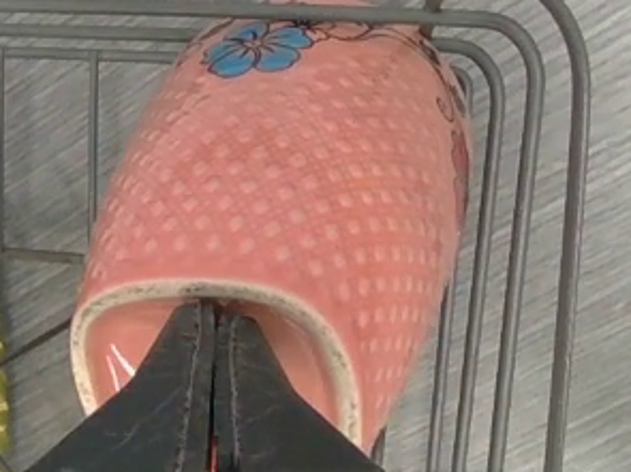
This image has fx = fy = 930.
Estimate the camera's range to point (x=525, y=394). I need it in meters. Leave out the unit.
0.290
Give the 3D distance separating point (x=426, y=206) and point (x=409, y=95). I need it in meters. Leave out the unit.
0.029
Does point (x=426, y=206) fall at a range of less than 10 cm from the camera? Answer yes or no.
no
